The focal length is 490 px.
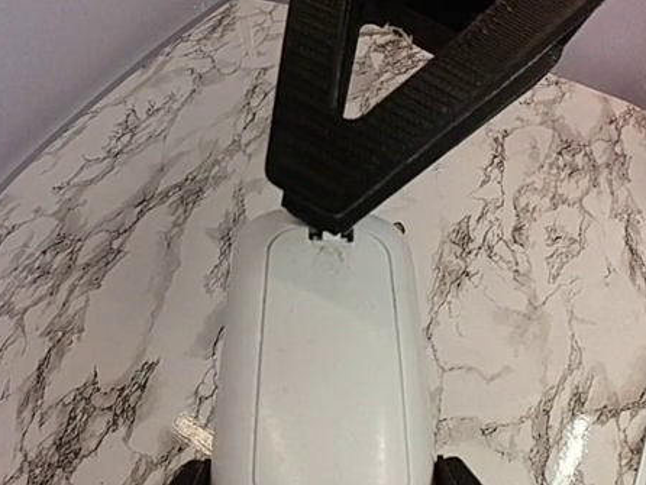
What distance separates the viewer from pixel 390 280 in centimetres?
10.5

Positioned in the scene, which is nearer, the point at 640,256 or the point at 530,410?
the point at 530,410

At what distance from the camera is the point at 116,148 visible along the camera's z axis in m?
0.532

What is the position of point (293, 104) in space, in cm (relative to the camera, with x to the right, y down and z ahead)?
(-0.5, -2.2, 7.8)

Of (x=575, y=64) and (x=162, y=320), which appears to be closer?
(x=162, y=320)

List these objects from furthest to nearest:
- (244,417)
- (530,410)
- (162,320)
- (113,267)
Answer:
1. (113,267)
2. (162,320)
3. (530,410)
4. (244,417)

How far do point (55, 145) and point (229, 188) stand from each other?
259 millimetres

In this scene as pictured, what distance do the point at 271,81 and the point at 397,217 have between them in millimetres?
262

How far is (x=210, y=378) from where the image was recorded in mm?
365

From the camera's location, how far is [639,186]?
1.520 ft

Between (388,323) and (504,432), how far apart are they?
28.8 cm

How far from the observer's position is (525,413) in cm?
33.5

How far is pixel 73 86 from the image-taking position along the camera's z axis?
57.9 centimetres

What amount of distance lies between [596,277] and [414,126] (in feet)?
1.331

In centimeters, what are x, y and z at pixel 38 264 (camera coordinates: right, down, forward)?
(-28.7, 2.3, 43.7)

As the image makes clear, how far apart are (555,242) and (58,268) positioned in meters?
0.479

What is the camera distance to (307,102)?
0.077 m

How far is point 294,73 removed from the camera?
7.7 centimetres

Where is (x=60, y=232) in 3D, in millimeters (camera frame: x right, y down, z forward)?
(-273, -9, 460)

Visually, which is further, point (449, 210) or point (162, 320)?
point (449, 210)

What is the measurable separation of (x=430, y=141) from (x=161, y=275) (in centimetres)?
38.9

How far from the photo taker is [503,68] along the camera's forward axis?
7.0 centimetres

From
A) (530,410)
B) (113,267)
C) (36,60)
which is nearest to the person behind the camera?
(530,410)
